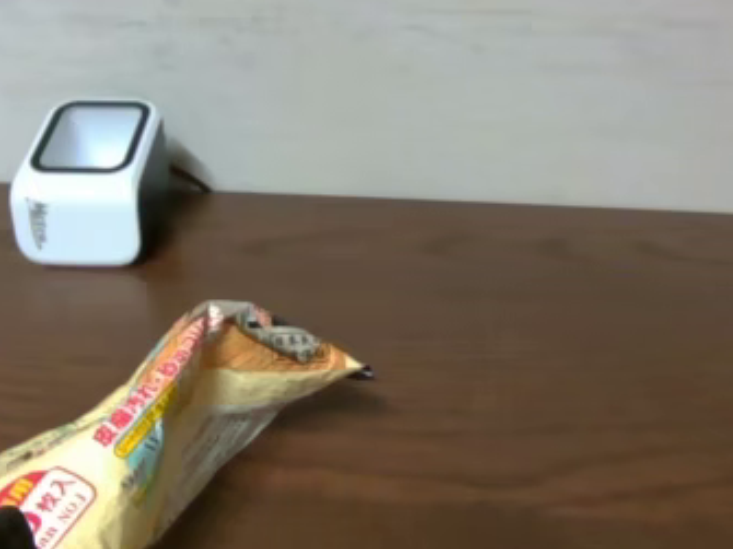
For the white barcode scanner to come early in a sideways sweep across the picture, which side should the sweep start on, left or right?
left
Turn this picture through a full turn: is the white barcode scanner then on the left or right of it?
left
